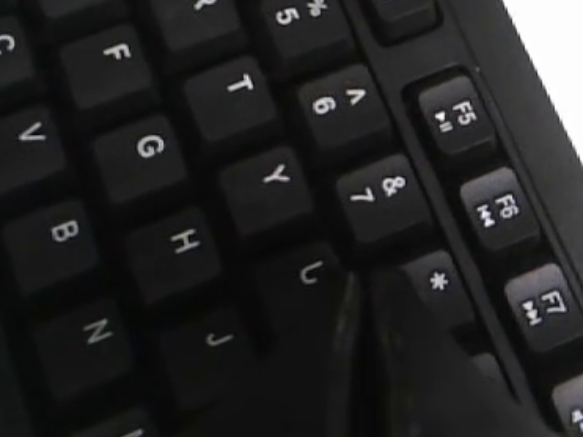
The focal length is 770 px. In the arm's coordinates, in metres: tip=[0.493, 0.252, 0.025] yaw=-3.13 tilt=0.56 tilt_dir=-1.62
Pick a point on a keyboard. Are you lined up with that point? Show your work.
Keyboard: at (172, 77)
Where the gripper would land: (358, 360)
Error right in the picture ≈ -0.036 m
Error up in the picture ≈ 0.050 m
Picture right, in the arm's axes = (cos(yaw), sin(yaw)) = (cos(-3.13), sin(-3.13)) = (-1.000, -0.012)
Picture up, in the arm's axes = (-sin(yaw), cos(yaw)) = (0.012, -1.000)
Move = error right × picture right + error up × picture up = -0.036 × (-1.000, -0.012) + 0.050 × (0.012, -1.000) = (0.037, -0.050) m
Target = tip + move = (0.493, 0.252) + (0.037, -0.050) = (0.530, 0.202) m
Distance to move = √(0.037² + (-0.050)²) = 0.062 m
Lined up (within 0.02 m)? 0.062 ≥ 0.02, so no
